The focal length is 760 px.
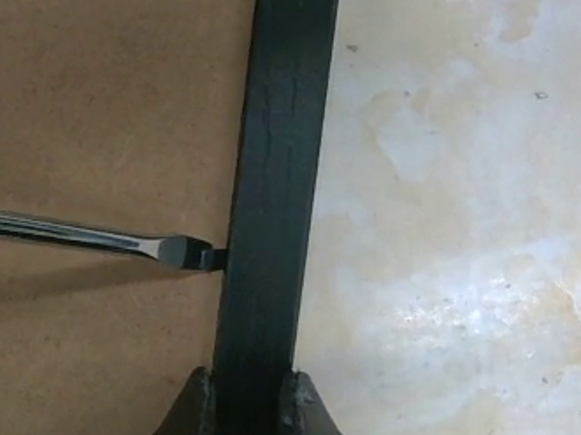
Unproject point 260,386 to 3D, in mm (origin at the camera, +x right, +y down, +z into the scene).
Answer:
(-6, 36, 157)

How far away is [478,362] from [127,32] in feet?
0.329

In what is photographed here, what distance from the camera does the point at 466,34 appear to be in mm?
162

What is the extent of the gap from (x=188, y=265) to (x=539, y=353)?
7.6 cm

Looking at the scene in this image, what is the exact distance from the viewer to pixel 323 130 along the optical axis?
0.529 ft

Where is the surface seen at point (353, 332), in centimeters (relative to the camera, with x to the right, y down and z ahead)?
(1.3, 2.5, 16.1)

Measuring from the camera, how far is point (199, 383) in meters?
0.132

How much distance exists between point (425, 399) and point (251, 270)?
0.152 ft

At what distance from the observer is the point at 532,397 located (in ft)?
0.529

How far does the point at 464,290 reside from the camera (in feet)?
0.529

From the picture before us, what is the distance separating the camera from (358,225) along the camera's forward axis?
161mm

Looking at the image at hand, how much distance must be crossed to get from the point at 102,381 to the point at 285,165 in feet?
0.196

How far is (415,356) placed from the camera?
16.1 cm

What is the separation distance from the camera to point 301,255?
160 mm

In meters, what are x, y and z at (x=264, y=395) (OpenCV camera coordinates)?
(-0.006, 0.037, 0.157)

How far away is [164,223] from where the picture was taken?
157 mm

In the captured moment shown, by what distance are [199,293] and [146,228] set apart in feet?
0.057

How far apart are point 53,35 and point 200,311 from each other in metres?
0.064
